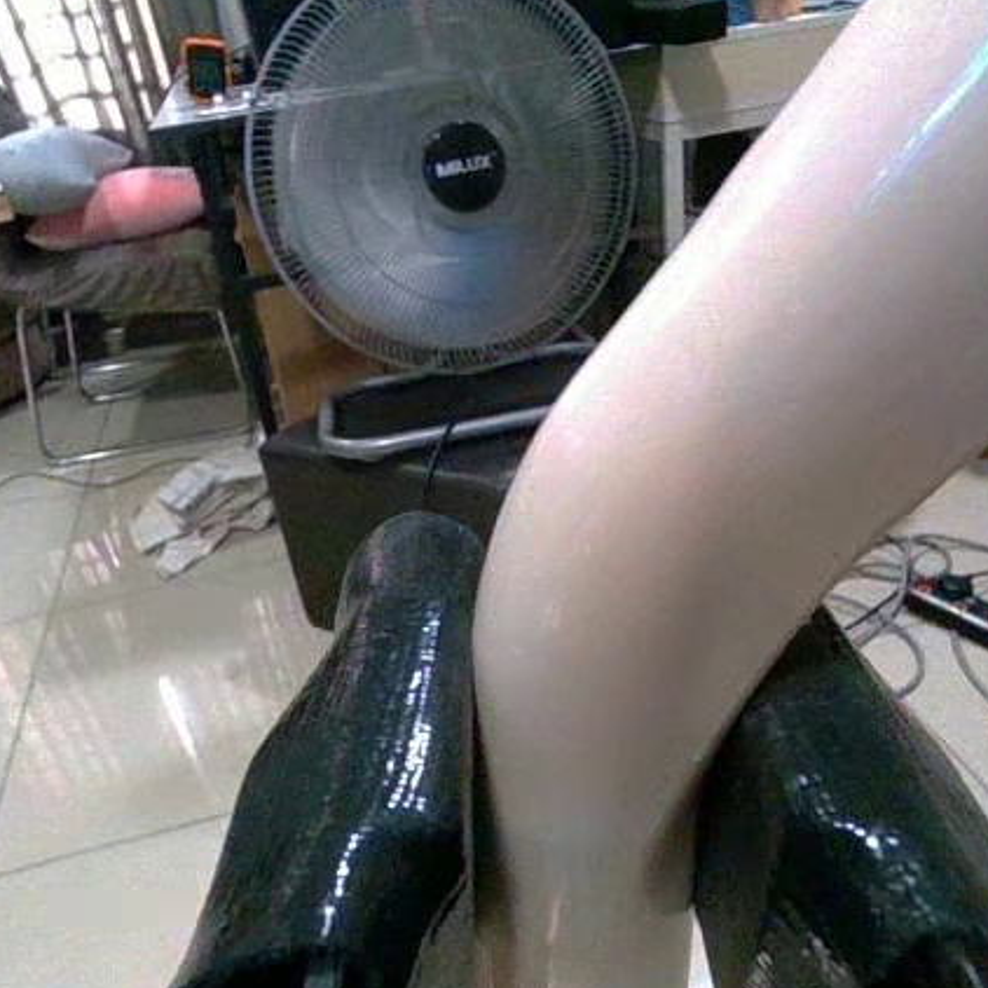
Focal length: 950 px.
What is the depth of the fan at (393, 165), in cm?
103.9
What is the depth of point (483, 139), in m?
0.995
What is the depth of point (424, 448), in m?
1.084
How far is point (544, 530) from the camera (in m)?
0.065
